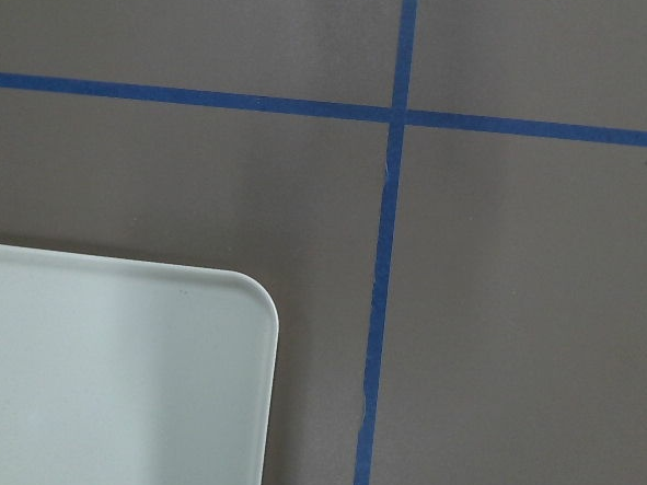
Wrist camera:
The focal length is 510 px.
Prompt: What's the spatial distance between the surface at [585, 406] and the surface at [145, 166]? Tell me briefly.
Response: Roughly 0.328 metres in a straight line.

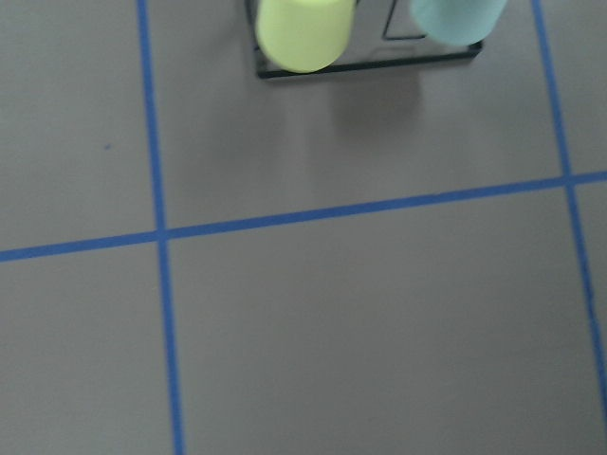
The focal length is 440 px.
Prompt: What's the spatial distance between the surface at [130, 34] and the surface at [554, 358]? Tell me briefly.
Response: Roughly 0.523 metres in a straight line.

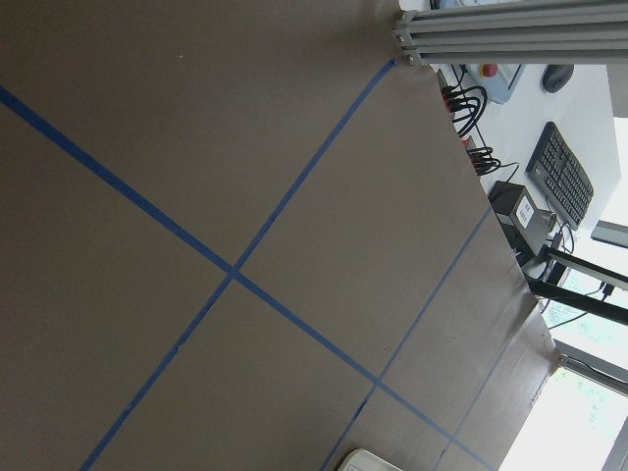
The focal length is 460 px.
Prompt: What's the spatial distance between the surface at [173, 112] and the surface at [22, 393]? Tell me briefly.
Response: Roughly 0.303 metres in a straight line.

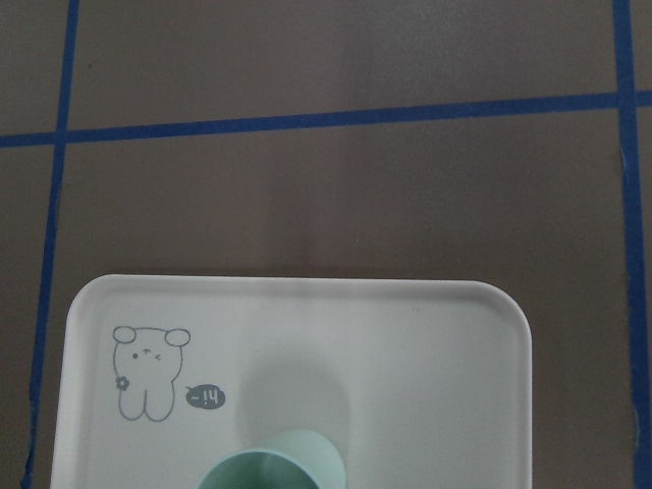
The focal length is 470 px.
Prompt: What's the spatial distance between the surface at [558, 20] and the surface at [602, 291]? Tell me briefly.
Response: Roughly 0.176 metres in a straight line.

